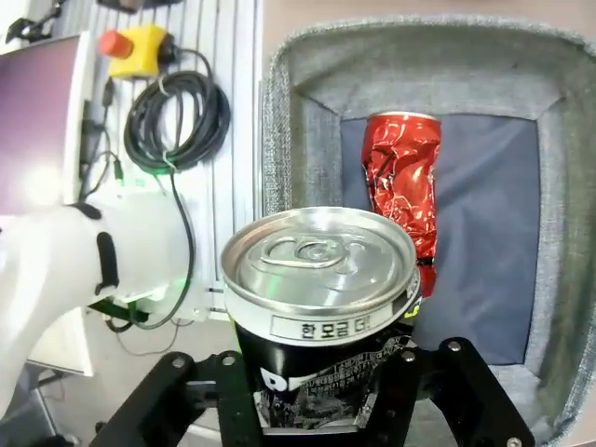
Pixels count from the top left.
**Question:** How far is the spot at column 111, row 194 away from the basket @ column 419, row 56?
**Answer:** Approx. 36.8 cm

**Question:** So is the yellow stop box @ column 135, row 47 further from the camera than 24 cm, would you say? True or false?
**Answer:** True

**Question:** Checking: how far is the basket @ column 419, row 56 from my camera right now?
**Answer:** Approx. 20.7 cm

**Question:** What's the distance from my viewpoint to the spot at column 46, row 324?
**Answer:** Approx. 24.8 cm

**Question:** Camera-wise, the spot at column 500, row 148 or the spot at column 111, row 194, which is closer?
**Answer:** The spot at column 500, row 148

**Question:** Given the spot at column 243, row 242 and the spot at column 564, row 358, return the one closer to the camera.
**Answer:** The spot at column 243, row 242

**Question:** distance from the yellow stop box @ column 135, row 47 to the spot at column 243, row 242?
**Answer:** Approx. 44.1 cm

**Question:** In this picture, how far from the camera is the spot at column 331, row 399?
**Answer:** Approx. 10.1 cm

